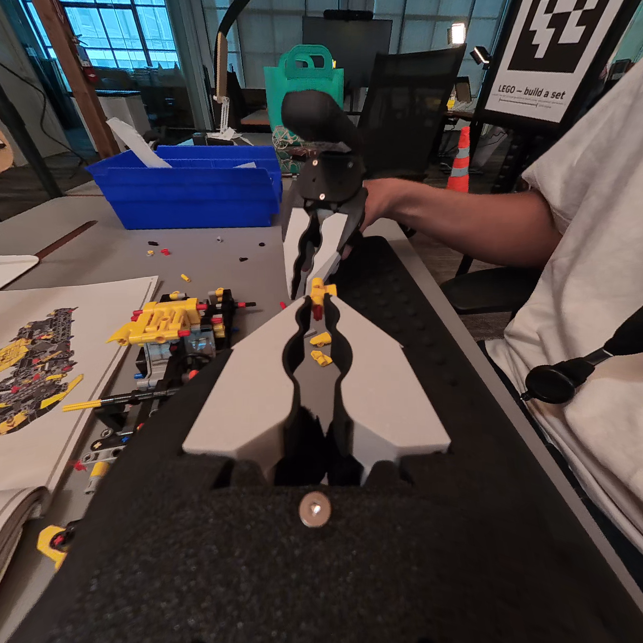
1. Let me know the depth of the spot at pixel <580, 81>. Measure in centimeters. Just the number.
46.6
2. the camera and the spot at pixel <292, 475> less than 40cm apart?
Yes
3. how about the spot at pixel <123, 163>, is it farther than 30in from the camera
No
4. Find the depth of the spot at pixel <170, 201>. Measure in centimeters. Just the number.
46.2
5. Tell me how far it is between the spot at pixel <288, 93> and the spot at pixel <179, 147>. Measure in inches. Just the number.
19.6
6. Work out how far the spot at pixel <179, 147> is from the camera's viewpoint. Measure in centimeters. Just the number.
58.0
